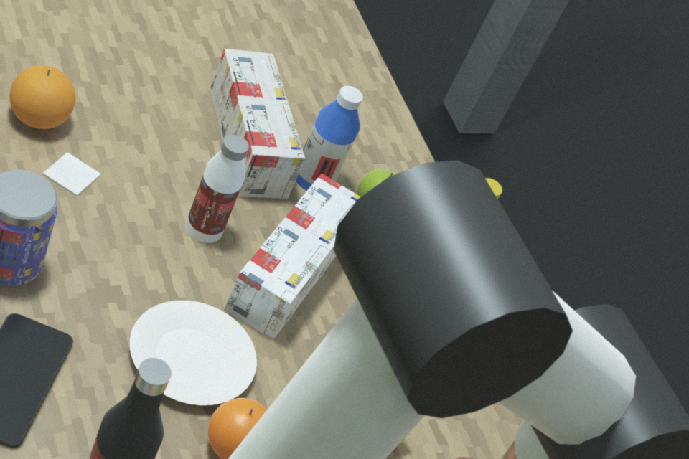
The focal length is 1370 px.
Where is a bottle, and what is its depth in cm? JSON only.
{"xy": [136, 417], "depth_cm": 125.5}
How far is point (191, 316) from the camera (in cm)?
157.7
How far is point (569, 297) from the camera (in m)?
3.048
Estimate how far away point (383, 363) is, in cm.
81.1
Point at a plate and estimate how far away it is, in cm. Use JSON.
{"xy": [196, 351], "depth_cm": 155.4}
